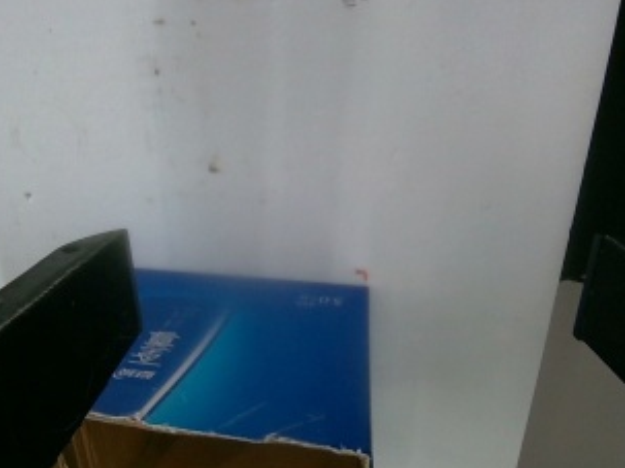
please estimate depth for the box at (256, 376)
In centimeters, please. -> 24.0
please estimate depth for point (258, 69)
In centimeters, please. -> 30.0
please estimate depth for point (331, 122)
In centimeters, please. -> 30.7
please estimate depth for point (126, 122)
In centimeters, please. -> 32.1
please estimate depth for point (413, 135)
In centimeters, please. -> 30.5
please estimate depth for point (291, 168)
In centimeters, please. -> 32.1
